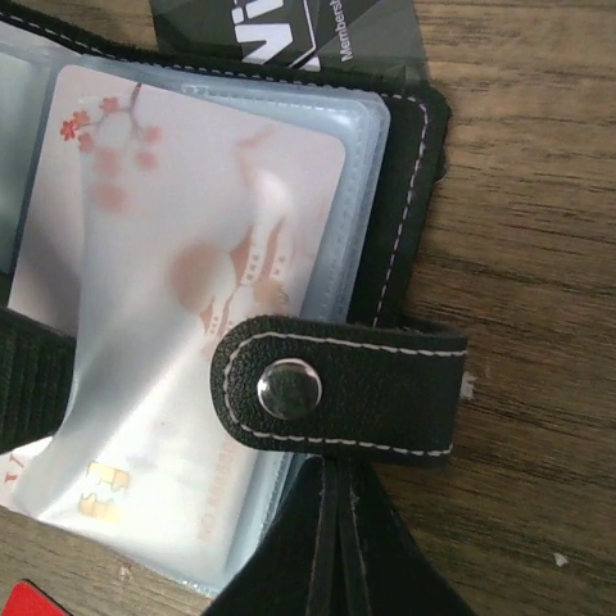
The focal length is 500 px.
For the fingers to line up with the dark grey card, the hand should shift 0.9 cm left.
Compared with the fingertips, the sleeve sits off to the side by 3.0 cm left.
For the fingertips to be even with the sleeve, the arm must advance 1.8 cm.
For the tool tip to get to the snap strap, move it 0.1 cm right, 2.9 cm up and 0.8 cm back.
